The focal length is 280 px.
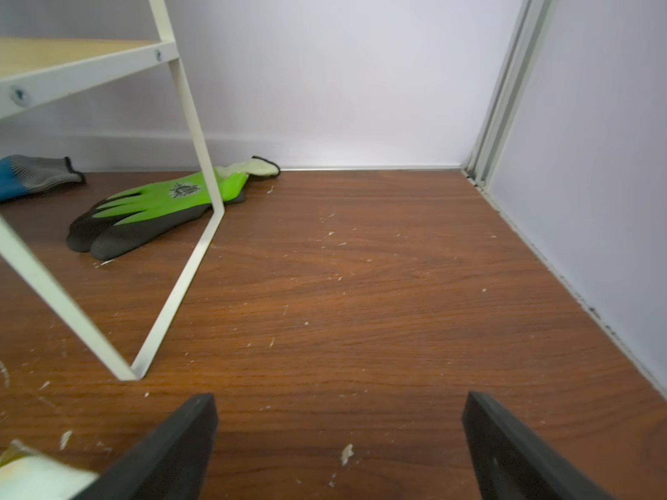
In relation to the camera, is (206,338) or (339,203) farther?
(339,203)

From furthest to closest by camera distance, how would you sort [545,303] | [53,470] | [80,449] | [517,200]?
[517,200] → [545,303] → [80,449] → [53,470]

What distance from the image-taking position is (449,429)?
0.575 feet

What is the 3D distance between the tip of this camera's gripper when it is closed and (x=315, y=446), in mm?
93

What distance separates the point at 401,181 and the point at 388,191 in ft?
0.130

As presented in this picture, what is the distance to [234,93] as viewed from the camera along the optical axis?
41.8 cm

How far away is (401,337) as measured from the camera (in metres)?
0.226

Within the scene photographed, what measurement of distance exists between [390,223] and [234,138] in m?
0.289

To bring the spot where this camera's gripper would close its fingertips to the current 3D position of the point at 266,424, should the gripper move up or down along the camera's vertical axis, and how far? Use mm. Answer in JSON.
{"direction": "down", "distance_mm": 52}

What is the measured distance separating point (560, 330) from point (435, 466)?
6.35 inches

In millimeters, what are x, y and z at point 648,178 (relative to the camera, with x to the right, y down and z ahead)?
(291, -62, 261)

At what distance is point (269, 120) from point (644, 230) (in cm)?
46.4

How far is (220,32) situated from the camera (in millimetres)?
377

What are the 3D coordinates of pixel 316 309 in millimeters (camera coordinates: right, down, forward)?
(-14, 49, 246)

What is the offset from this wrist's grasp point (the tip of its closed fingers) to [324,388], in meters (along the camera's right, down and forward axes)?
(-0.006, 0.038, 0.098)

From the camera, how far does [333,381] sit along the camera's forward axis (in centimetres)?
19.7

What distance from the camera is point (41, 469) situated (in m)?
0.112

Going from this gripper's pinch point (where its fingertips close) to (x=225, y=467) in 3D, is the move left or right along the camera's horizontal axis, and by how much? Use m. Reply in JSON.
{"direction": "left", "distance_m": 0.061}

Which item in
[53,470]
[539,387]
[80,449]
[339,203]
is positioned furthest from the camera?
[339,203]

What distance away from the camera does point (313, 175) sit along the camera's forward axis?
449 millimetres

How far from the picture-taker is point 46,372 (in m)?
0.199

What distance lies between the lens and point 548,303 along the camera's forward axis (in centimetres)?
25.8

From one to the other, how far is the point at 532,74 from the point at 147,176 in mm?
596

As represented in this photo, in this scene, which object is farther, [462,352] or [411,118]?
[411,118]

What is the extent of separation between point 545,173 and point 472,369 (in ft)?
0.995

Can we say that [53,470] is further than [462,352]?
No

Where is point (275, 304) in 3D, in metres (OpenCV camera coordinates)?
(-0.051, 0.045, 0.249)
